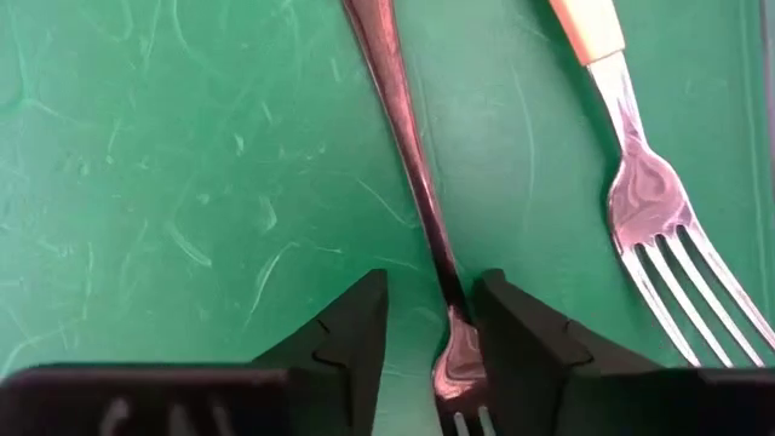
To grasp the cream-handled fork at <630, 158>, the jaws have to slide right.
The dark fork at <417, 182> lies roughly 1.3 inches from the fingertips.
